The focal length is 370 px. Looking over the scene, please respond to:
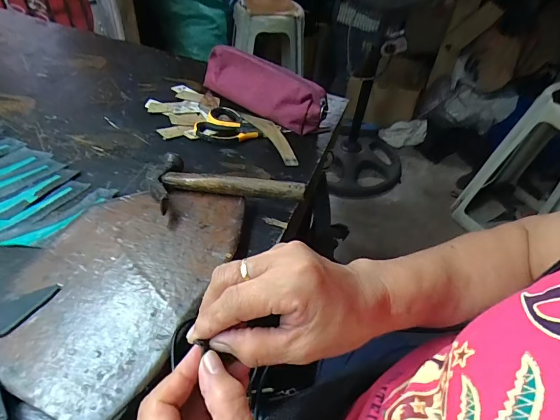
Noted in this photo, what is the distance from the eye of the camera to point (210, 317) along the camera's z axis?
0.22 m

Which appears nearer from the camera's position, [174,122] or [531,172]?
[174,122]

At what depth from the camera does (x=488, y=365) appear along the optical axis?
19.4cm

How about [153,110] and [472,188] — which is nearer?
[153,110]

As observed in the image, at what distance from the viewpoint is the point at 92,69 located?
2.256 ft

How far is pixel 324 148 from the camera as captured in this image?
0.56 meters

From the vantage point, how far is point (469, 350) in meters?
0.21

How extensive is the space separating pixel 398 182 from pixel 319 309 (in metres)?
1.48

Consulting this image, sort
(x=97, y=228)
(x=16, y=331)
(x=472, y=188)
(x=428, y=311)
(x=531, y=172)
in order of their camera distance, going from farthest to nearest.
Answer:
(x=531, y=172) > (x=472, y=188) > (x=97, y=228) > (x=16, y=331) > (x=428, y=311)

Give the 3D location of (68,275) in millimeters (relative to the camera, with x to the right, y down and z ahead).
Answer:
(-202, 63, 355)

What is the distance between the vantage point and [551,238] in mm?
285

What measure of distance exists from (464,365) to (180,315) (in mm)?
231

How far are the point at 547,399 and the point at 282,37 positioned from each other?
5.281 feet

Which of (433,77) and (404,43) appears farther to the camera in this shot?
(433,77)

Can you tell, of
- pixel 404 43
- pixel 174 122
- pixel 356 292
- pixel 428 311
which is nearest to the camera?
pixel 356 292

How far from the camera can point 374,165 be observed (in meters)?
1.66

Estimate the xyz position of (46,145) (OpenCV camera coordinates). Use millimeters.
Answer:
(-327, -91, 522)

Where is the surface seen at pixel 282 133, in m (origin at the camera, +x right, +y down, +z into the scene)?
(0.004, -0.116, 0.568)

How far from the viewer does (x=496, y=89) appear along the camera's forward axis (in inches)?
60.39

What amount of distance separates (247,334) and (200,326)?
30mm

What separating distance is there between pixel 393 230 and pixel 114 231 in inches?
47.81

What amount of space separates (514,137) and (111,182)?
48.61 inches

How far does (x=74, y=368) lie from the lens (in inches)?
11.73
